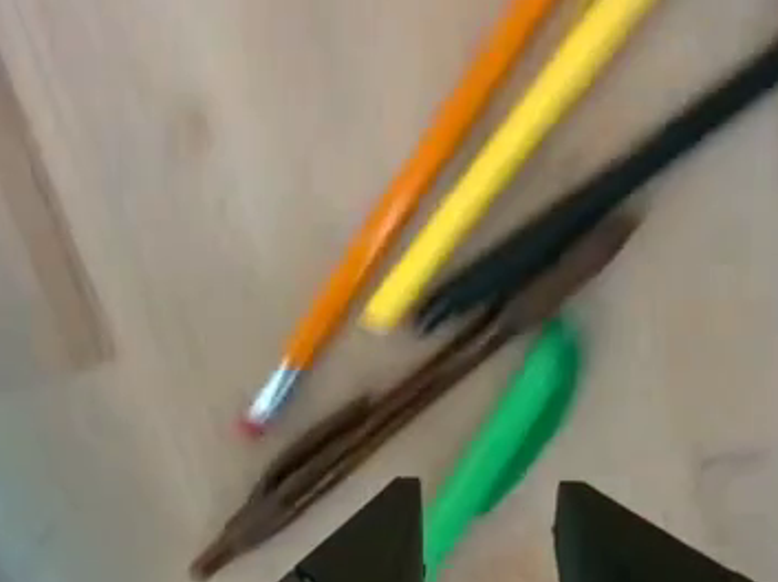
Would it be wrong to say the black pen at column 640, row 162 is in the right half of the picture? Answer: no
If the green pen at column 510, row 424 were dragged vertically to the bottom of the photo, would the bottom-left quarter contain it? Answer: no
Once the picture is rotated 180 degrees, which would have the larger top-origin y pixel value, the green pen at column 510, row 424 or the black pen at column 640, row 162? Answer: the black pen
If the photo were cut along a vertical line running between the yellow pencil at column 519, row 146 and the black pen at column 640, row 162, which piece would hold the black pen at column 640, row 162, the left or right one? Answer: right
